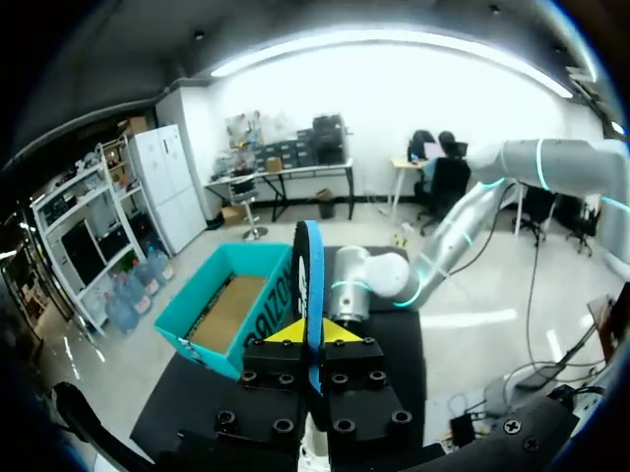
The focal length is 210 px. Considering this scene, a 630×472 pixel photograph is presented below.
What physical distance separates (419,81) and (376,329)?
3.11m

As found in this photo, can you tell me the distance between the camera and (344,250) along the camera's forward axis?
0.53 meters

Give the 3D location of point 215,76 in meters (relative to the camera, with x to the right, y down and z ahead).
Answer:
(-1.699, -2.789, 2.360)

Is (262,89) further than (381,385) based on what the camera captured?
Yes

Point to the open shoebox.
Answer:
[231, 310]

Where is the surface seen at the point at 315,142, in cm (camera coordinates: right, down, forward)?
(-0.4, -123.0, 237.1)

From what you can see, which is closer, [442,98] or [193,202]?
[442,98]

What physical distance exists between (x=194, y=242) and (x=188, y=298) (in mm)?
2818

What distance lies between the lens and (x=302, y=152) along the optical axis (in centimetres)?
251.7

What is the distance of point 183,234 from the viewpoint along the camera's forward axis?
276.6cm

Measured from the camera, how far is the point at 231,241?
8.966 feet

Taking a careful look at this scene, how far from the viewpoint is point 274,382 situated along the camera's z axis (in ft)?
0.22

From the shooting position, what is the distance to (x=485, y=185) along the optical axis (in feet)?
1.23

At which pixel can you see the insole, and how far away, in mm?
(313, 276), 100 mm

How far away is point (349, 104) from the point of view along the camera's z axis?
2.40 meters

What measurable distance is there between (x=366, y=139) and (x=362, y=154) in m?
0.24

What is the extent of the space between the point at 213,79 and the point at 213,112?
665 millimetres

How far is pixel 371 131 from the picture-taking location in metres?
2.54

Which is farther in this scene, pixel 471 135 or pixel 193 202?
pixel 193 202
